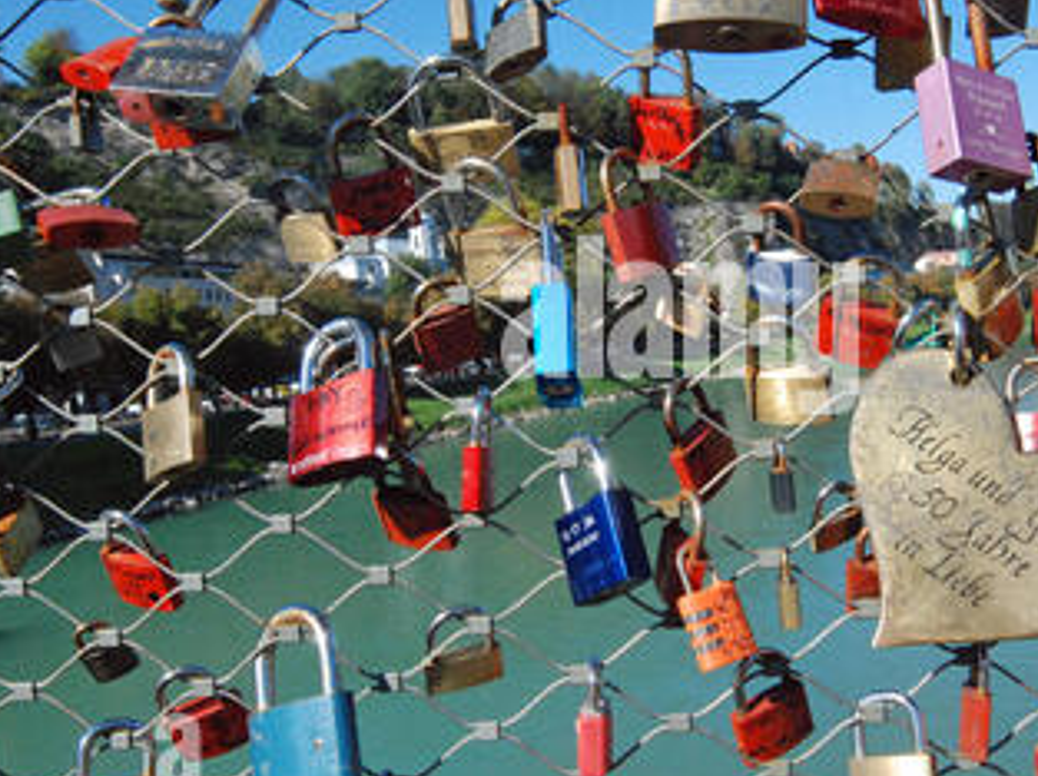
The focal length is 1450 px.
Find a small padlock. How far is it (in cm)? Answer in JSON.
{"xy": [893, 764], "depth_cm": 55.7}
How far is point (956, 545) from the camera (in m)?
0.510
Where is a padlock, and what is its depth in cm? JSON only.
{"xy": [966, 101], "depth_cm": 52.7}
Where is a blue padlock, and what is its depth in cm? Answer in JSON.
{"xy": [303, 724], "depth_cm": 51.0}
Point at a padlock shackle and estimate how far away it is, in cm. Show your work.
Pixel: (270, 651)
Edge pixels: (257, 704), (323, 615)
Size in pixels = √((323 − 257)² + (704 − 615)²) = 111 px
Physical size ≈ 4.2 cm
Distance from the camera = focal length × physical size / size in pixels = 1450 × 4.2 / 111 = 54.9 cm
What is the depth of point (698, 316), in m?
0.585
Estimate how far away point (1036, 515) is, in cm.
50.5
